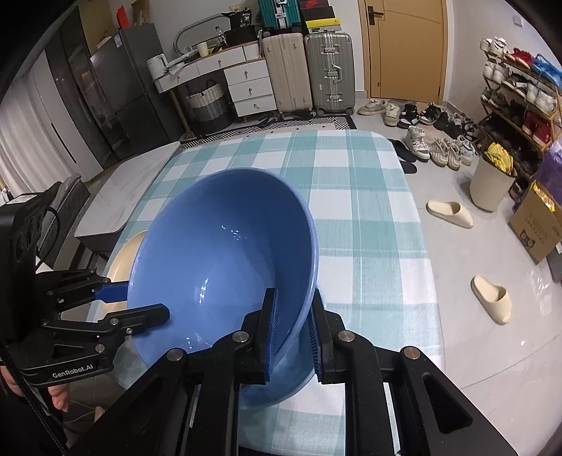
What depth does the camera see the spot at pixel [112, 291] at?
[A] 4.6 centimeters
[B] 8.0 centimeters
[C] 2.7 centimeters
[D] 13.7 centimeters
[D]
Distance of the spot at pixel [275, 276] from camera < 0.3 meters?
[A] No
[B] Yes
[B]
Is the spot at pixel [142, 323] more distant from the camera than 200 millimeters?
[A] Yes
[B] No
[B]
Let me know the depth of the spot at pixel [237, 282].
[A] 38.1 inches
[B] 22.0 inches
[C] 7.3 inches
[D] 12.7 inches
[C]
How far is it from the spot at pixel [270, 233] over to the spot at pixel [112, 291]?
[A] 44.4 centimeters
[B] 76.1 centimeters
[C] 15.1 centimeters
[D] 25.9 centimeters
[C]
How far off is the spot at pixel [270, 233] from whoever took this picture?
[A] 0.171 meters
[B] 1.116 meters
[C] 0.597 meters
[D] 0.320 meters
[A]
